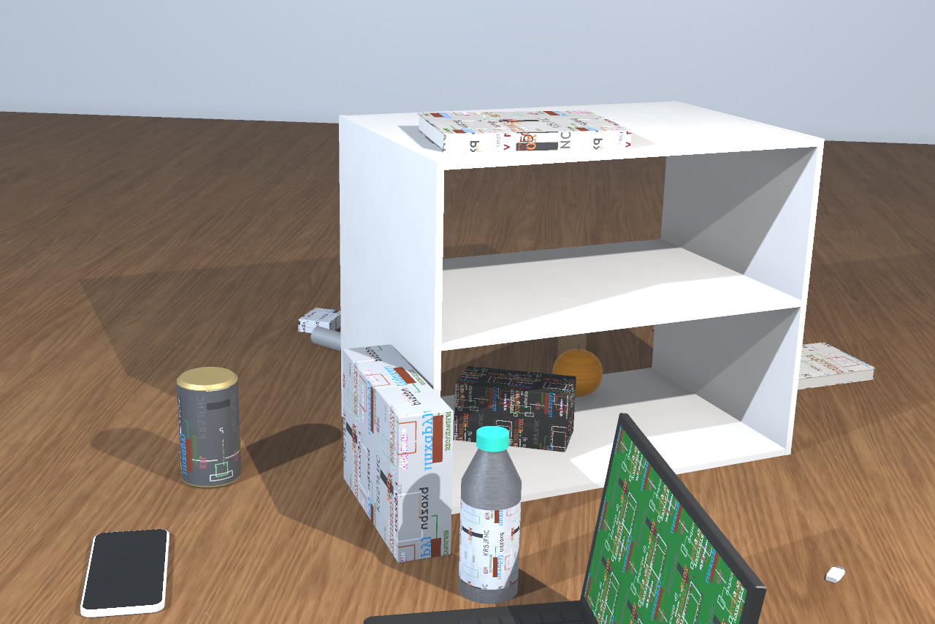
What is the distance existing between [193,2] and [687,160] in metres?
2.462

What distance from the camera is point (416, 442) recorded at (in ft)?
3.978

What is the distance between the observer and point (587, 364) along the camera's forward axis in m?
1.635

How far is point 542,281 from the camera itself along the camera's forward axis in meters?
1.509

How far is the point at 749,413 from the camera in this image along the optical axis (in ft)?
5.170

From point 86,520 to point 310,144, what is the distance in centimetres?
224.0

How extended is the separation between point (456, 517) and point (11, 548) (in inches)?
17.73

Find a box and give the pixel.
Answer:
(398, 451)

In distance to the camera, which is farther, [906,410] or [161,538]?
[906,410]

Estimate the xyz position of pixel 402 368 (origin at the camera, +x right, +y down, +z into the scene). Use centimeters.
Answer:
(-6.8, 5.9, 132.4)

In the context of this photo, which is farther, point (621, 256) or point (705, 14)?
point (705, 14)

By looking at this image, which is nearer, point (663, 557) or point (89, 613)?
point (663, 557)

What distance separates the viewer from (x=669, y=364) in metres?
1.736

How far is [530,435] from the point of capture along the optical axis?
4.902 ft

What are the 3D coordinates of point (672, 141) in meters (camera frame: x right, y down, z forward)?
(0.222, -0.185, 1.370)

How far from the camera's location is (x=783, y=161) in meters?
1.463

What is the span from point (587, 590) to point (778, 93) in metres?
2.789

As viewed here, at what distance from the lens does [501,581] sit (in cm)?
117.1
